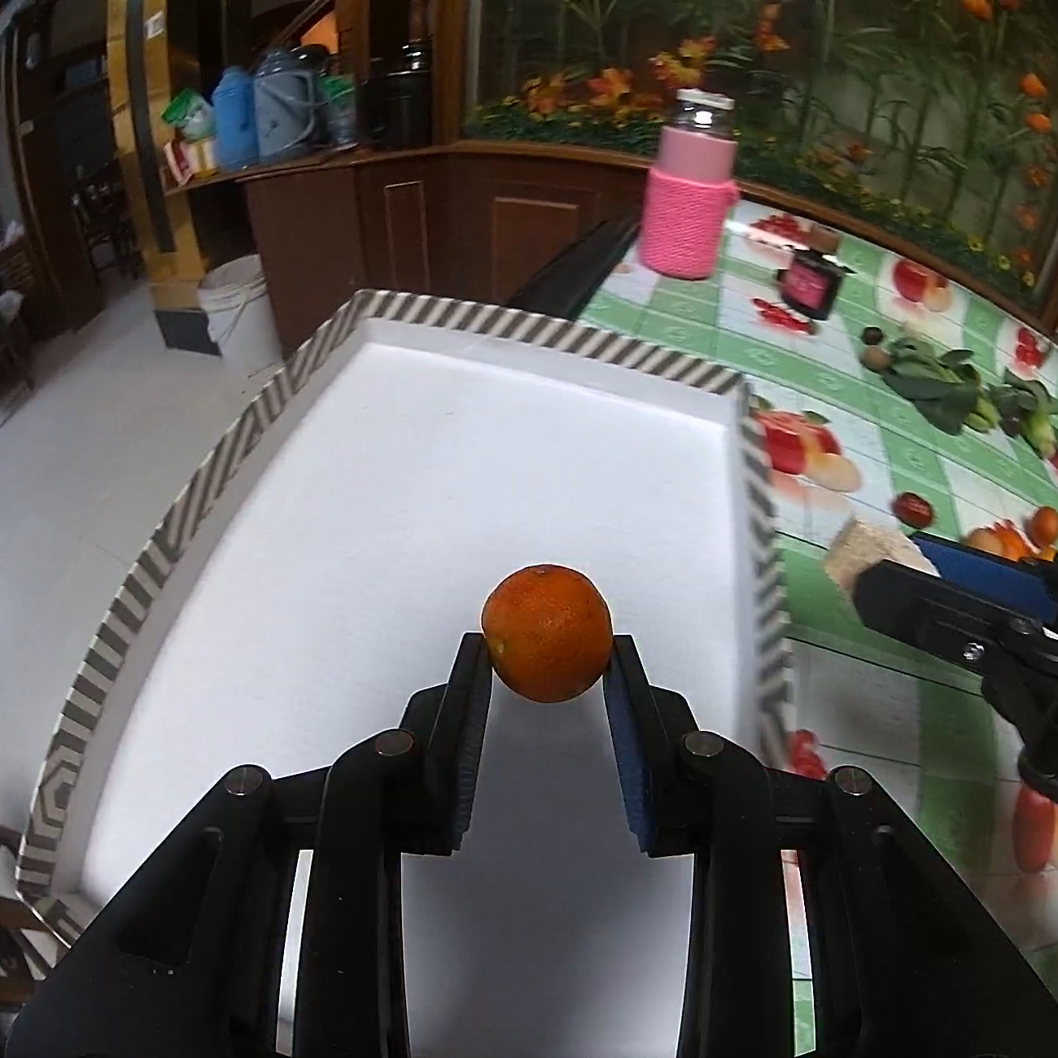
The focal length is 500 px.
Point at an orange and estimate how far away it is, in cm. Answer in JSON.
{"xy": [548, 633], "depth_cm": 10.5}
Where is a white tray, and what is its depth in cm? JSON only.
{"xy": [286, 608], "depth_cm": 17.1}
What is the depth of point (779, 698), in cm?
14.8
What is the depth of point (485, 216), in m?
1.164
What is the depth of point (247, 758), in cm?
13.5
